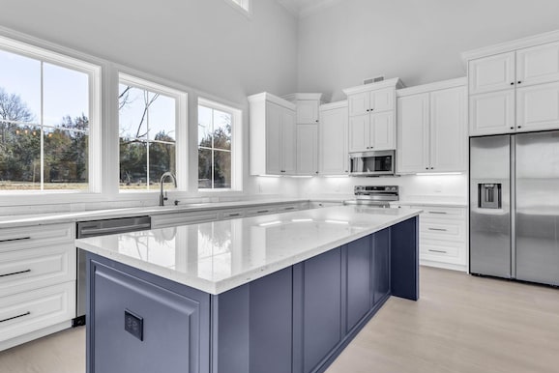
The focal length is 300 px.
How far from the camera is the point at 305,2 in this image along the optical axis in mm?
5848

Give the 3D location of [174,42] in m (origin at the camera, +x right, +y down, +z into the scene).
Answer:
(-1.31, -1.80, 3.76)

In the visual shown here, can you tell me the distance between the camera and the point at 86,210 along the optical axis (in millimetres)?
2885

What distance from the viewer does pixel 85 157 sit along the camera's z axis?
3044mm

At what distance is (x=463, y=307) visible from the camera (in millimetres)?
2779

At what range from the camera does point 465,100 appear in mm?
4054

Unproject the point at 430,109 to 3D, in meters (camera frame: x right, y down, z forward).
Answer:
(2.16, -1.10, 4.32)

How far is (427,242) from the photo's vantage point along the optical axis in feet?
13.5

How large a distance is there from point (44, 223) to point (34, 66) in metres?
1.54

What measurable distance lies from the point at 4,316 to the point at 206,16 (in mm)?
3985

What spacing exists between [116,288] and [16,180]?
2184 millimetres

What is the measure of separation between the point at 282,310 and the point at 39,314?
1933mm

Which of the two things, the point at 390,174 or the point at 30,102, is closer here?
the point at 30,102

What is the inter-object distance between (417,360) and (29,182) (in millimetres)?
3388

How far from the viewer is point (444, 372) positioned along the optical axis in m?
1.81

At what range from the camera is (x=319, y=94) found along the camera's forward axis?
544 cm

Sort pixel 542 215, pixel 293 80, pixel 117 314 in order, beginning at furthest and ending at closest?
pixel 293 80 > pixel 542 215 > pixel 117 314

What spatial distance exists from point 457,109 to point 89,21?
14.7 ft

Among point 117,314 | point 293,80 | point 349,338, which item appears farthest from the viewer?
point 293,80

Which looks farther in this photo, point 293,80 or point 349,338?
point 293,80

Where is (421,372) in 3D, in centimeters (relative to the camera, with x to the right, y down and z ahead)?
(86, 113, 181)

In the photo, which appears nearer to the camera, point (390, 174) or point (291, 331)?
point (291, 331)

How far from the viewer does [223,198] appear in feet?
14.6
